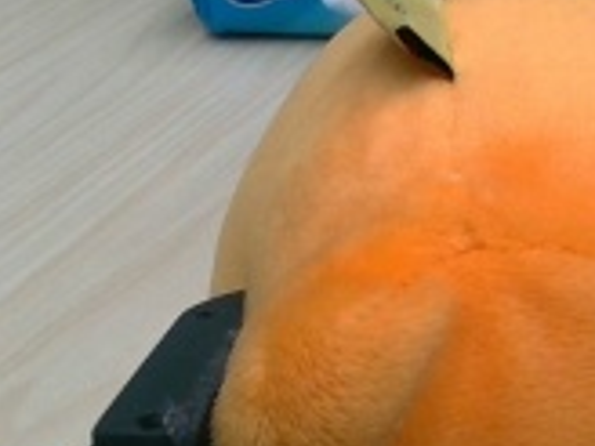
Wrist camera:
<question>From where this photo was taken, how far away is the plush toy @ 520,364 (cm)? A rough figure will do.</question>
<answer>6 centimetres</answer>
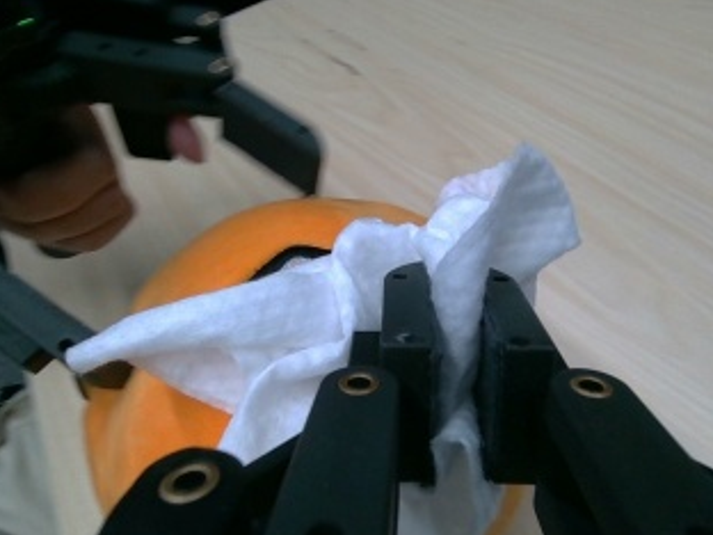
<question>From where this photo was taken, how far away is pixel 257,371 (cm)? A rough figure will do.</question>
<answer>10 centimetres</answer>
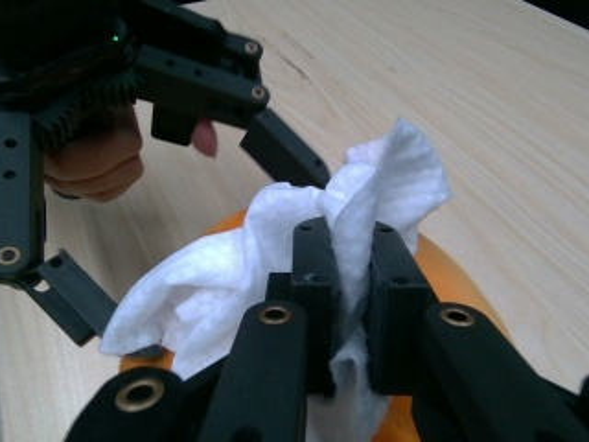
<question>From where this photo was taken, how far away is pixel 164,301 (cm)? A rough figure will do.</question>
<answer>10 centimetres</answer>
